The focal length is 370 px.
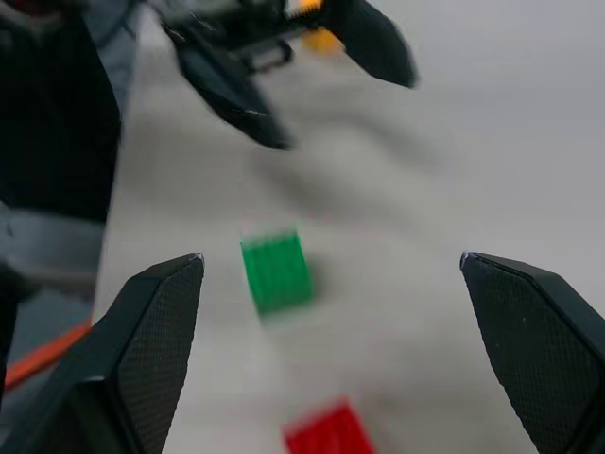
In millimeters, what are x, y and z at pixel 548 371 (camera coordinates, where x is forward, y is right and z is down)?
(68, 46, 27)

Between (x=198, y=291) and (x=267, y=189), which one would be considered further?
(x=267, y=189)

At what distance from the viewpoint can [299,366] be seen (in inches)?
7.20

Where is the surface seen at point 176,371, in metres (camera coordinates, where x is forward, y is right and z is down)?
(0.077, -0.025, 0.030)

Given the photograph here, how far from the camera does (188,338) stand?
3.38 inches

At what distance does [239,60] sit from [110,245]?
0.141 metres

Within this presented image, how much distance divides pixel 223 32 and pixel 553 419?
7.71 inches

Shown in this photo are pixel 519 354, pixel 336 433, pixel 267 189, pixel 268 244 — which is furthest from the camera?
pixel 267 189

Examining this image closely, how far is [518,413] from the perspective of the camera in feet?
0.250

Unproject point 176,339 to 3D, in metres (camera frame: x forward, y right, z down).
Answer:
(0.078, -0.025, 0.024)

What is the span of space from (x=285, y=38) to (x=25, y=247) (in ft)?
1.197

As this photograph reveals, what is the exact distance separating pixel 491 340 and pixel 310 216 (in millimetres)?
157

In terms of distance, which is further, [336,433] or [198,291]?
[336,433]

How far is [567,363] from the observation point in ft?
0.206

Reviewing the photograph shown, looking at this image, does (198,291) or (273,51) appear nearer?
(198,291)

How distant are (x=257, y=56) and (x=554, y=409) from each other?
0.651 ft

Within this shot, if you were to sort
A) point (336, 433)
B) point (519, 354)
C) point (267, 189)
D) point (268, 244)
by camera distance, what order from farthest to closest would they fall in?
point (267, 189), point (268, 244), point (336, 433), point (519, 354)

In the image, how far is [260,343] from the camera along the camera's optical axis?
0.631ft

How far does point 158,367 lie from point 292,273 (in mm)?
114

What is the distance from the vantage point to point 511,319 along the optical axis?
0.258 ft

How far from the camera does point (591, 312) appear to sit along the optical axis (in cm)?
6.6

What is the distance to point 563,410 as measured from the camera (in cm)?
6.4

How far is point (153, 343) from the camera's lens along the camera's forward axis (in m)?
0.067
